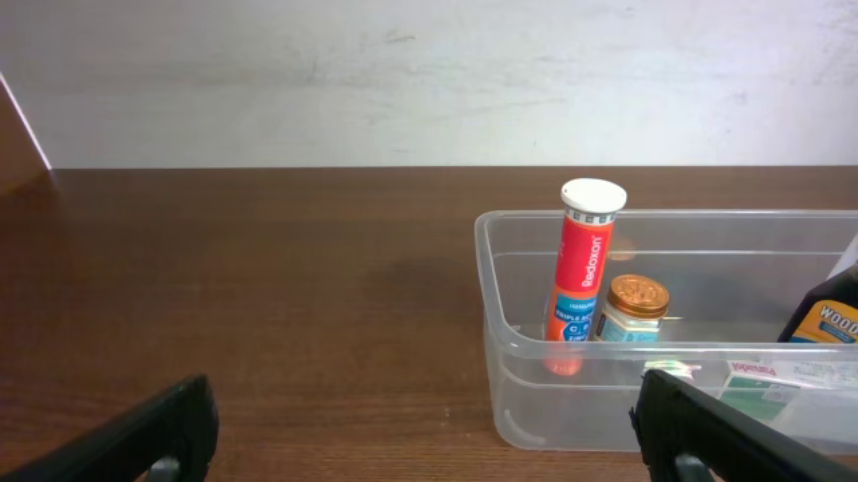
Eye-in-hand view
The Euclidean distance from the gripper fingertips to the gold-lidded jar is 24.9 cm.
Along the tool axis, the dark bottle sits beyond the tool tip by 15.7 cm.
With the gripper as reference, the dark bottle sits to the right.
